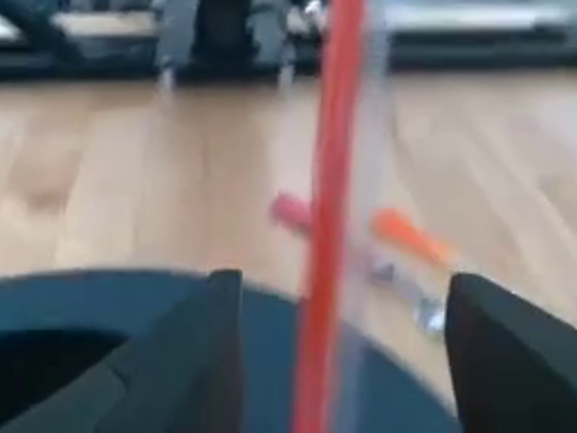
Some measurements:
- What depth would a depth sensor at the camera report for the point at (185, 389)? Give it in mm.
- About 70 millimeters from the camera.
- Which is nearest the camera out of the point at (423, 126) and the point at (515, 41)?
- The closer one is the point at (423, 126).
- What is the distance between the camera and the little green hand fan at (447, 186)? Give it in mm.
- This image doesn't seem to have a little green hand fan in it.
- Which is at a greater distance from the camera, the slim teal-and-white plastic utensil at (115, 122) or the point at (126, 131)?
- I don't see any slim teal-and-white plastic utensil in this image.
